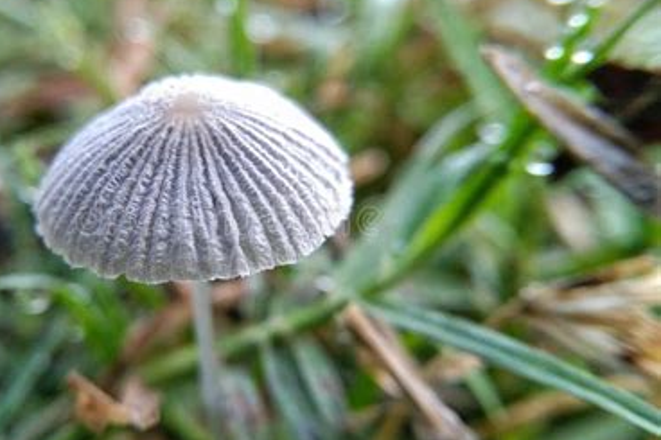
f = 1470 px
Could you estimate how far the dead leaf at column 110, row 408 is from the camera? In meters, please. 0.10 m
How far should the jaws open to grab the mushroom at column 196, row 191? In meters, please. 0.02 m
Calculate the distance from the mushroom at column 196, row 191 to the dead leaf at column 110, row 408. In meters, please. 0.02 m
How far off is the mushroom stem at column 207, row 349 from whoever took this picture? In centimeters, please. 10 cm
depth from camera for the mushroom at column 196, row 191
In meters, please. 0.09 m
